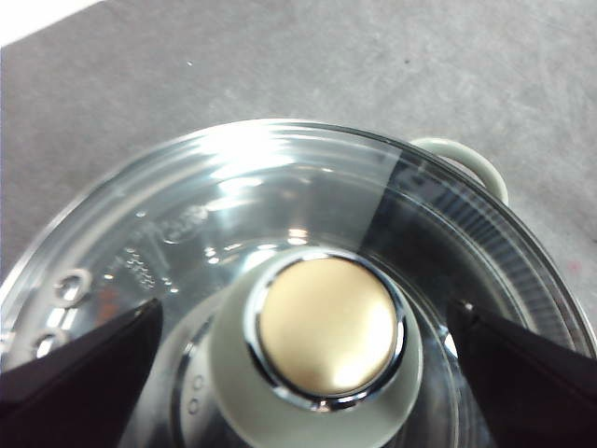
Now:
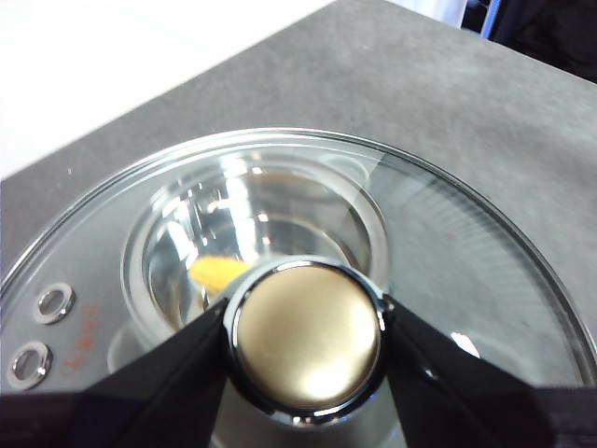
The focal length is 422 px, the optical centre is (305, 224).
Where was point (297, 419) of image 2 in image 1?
moved
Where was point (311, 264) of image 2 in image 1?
moved
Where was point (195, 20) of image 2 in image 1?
out of view
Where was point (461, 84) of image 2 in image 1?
[559, 19]
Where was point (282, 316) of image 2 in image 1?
moved
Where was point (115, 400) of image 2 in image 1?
on the gripper
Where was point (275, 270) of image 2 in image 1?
moved
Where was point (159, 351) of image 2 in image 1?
on the gripper
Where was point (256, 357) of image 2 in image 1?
moved
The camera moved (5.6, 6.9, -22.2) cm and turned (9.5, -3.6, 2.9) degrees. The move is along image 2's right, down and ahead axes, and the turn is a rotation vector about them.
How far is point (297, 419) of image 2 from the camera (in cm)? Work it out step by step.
Same point in image 1: it moved, so can't triangulate
Depth ≈ 9.5 cm
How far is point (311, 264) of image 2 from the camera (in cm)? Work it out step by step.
Same point in image 1: it moved, so can't triangulate
Depth ≈ 11.4 cm
